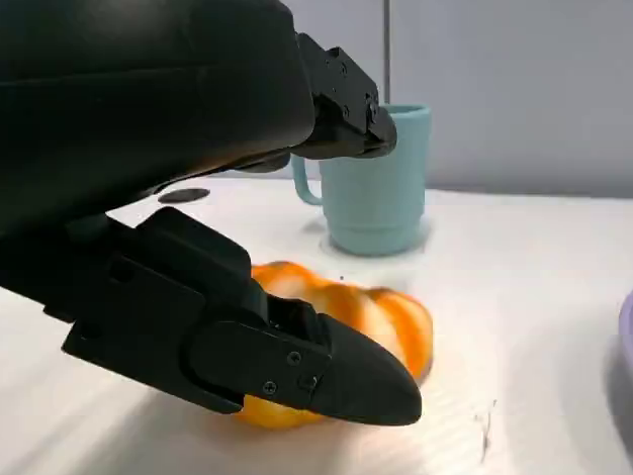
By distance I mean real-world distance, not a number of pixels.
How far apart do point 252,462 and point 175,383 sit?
79mm

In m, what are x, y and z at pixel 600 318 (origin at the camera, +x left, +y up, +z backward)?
(-0.149, -0.043, -0.205)

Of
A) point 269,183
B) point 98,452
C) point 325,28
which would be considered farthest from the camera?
point 269,183

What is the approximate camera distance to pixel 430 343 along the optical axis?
165 millimetres

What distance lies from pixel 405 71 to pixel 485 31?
3.13 inches

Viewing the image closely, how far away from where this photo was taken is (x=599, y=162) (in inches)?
14.74

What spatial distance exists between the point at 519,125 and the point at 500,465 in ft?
1.13

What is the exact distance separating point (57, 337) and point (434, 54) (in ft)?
1.28

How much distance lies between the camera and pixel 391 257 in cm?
29.5

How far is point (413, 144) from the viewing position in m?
0.26

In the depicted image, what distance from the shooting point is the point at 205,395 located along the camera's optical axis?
0.284 ft

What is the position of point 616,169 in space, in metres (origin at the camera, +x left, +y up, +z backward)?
(-0.285, 0.065, -0.371)

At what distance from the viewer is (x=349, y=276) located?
273 millimetres

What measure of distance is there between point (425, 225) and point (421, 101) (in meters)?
0.15

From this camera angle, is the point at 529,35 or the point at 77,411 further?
the point at 529,35

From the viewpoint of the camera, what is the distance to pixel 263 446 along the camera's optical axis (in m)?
0.15

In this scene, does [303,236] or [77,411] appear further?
[303,236]

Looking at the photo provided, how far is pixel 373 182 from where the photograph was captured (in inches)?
10.30

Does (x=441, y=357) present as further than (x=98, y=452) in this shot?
Yes

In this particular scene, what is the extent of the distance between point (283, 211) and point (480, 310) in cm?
24.2

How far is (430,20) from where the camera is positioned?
37.6 cm

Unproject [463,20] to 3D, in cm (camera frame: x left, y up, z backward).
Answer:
(-13.7, 20.2, -36.6)

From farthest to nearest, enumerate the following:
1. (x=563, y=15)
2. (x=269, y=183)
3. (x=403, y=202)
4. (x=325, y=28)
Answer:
(x=269, y=183), (x=325, y=28), (x=563, y=15), (x=403, y=202)
